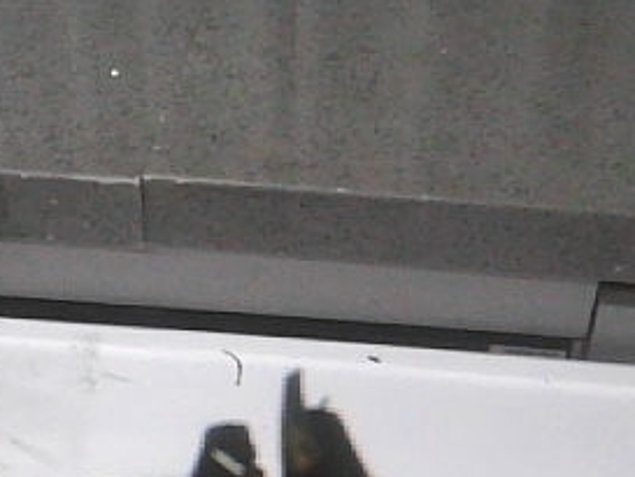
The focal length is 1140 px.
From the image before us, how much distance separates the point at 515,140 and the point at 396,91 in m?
0.075

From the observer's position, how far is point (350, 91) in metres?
0.624

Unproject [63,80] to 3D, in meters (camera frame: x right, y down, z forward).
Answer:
(-0.139, -0.086, 0.617)

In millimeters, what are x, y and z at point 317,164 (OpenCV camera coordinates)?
(0, -36, 559)

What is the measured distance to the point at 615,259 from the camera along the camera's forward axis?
54.8cm

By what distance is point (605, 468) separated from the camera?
0.534m

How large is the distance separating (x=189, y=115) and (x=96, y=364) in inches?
5.36

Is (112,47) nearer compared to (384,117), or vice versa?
(384,117)

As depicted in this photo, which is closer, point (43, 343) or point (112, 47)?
point (43, 343)

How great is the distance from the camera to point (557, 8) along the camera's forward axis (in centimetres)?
73.1

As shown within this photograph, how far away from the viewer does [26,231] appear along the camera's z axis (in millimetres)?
556

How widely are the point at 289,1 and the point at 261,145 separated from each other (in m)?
0.185

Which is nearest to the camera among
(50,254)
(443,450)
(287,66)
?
(443,450)

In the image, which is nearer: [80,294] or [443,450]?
[443,450]

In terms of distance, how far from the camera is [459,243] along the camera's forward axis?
0.549m

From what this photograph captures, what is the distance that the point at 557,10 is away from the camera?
0.728 metres

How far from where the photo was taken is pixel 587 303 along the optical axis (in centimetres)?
58.4

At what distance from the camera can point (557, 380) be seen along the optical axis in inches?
22.88

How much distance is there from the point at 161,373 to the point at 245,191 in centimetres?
10.3

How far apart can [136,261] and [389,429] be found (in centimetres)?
15.3

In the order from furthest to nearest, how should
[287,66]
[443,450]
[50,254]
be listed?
[287,66] → [50,254] → [443,450]

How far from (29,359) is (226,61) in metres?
0.201

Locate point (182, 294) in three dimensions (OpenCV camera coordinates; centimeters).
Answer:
(-7.0, 2.9, 59.4)
